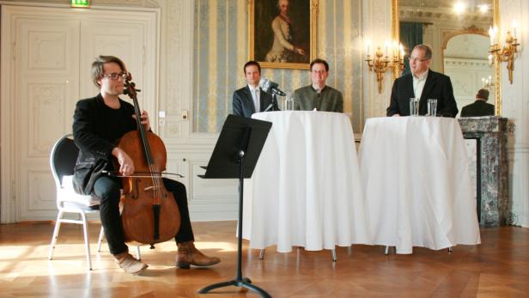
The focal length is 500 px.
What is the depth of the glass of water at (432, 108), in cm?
358.2
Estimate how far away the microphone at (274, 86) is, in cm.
333.8
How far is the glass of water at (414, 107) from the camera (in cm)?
356.4
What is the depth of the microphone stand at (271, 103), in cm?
376.4
